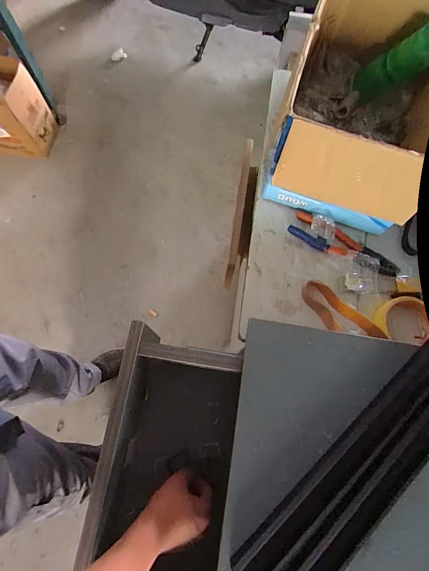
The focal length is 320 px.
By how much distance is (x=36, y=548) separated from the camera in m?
1.021

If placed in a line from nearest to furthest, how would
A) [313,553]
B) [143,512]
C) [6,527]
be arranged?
[313,553] → [143,512] → [6,527]

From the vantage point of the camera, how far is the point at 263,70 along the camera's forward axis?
4.816ft

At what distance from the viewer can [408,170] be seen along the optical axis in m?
0.385

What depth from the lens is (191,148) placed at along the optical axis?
4.586 ft

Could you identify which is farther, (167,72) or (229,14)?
(167,72)

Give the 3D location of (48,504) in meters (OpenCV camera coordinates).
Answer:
(-0.319, 0.422, 0.607)

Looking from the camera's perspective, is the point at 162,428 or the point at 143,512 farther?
the point at 162,428

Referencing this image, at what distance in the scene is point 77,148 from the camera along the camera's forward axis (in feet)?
4.615

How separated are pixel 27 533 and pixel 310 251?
1.301 meters

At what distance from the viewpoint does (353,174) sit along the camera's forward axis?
412mm

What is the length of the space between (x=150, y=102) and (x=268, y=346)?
1.428 meters

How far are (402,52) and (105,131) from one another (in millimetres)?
1255

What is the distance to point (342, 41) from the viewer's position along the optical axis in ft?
1.877

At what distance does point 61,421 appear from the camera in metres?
1.085

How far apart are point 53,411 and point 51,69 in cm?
155.5

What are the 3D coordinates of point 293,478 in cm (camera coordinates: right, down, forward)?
(9.4, 23.0, 37.6)

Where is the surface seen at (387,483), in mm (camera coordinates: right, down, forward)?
(194, 223, 355)

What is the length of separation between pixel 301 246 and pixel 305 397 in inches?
9.60

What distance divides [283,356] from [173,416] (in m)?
0.229

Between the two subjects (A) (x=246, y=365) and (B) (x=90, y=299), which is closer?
(A) (x=246, y=365)

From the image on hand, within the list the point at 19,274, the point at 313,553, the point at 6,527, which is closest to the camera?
the point at 313,553

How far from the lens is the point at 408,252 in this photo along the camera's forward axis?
1.727 feet
